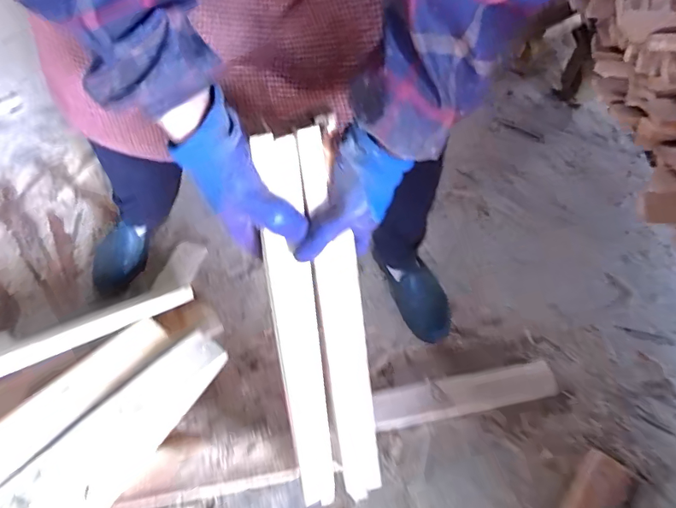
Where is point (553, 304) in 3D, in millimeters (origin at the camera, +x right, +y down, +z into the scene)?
(427, 101, 948)

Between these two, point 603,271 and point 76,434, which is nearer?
point 76,434

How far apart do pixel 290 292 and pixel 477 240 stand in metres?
0.652

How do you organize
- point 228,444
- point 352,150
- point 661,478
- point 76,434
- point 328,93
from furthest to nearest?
point 661,478
point 228,444
point 76,434
point 328,93
point 352,150

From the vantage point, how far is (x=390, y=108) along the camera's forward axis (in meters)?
0.340

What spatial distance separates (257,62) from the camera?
1.747 ft

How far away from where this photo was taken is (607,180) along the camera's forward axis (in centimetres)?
110.0

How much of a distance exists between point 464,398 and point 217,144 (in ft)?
2.101

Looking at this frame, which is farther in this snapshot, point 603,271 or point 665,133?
point 603,271

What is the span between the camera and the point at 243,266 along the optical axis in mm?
961

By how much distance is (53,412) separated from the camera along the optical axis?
2.120 ft

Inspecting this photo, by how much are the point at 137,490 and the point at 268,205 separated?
50.1cm

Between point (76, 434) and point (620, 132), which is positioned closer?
point (76, 434)

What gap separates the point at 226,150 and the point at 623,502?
0.833m

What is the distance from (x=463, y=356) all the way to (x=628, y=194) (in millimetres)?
575

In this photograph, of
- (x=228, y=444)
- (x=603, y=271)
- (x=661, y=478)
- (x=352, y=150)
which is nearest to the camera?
(x=352, y=150)

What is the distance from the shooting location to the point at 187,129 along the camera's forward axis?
368mm

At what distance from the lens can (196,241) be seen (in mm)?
975

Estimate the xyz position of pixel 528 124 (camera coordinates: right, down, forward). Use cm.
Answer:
(48.5, -32.9, 121.7)

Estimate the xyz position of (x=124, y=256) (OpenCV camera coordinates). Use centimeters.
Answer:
(-40.6, 0.6, 91.5)

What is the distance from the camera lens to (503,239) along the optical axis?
102.4 cm

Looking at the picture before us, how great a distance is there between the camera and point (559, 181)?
109.8 cm

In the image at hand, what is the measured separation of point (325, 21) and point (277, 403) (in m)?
0.602
